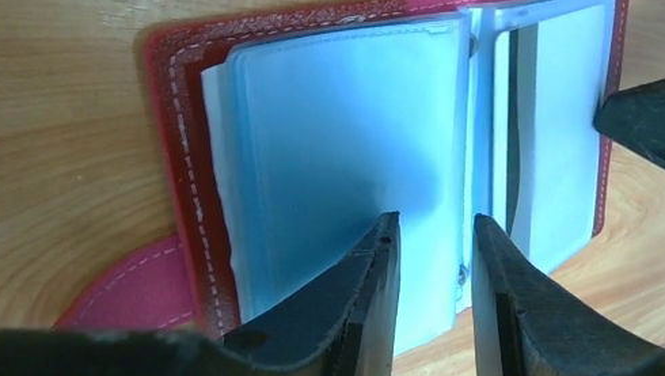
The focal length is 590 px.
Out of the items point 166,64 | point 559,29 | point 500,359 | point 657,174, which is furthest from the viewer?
point 657,174

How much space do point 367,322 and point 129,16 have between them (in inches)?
2.63

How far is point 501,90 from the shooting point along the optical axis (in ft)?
0.514

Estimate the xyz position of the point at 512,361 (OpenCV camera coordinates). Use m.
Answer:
(0.023, 0.022, 0.073)

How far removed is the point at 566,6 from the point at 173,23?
111 mm

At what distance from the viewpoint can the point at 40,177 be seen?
0.109 meters

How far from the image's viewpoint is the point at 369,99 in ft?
0.441

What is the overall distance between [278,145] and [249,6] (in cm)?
2.9

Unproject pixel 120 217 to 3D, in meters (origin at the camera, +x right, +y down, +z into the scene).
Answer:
(-0.039, 0.005, 0.120)

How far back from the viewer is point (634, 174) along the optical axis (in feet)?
0.782

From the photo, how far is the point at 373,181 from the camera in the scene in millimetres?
143

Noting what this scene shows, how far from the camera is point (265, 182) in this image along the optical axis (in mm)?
127

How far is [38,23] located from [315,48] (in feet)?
0.157

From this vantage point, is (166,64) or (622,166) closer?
(166,64)

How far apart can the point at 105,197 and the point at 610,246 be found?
211 mm

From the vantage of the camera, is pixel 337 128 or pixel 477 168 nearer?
pixel 337 128

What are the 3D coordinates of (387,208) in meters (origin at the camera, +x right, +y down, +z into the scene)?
(0.014, 0.005, 0.149)

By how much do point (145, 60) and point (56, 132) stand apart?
0.062 ft

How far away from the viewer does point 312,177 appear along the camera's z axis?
5.24 inches

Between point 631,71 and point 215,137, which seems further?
point 631,71

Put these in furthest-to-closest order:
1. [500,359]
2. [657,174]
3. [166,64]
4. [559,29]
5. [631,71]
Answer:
[657,174] > [631,71] > [559,29] > [166,64] > [500,359]

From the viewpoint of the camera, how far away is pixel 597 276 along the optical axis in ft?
0.819

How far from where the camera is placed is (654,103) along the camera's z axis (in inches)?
6.63
